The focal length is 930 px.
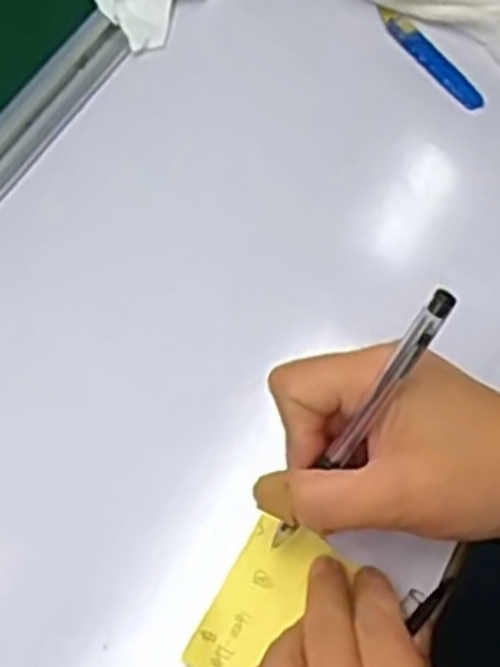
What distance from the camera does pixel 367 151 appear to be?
552 mm

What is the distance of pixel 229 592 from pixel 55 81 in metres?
0.35

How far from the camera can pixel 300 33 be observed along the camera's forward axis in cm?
57.1

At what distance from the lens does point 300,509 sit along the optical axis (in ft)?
1.13

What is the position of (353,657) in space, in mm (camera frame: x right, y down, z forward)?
(37, 115, 319)

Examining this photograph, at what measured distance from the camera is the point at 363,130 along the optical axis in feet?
1.80

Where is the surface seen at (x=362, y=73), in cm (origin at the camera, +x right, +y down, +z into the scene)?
(6.6, -14.9, 54.9)

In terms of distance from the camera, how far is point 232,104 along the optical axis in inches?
22.22

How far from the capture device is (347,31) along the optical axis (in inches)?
22.30

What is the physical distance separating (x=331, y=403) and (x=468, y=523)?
2.67 inches

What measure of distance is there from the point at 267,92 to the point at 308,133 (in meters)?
0.03

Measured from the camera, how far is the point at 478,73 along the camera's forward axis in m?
0.54

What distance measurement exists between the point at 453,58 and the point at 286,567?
0.32m

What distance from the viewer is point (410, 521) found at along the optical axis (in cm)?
33.4

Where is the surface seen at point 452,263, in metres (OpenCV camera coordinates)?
(0.124, -0.042, 0.562)

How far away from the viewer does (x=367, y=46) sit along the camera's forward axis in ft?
1.83

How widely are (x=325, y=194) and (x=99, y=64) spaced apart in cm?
15.5
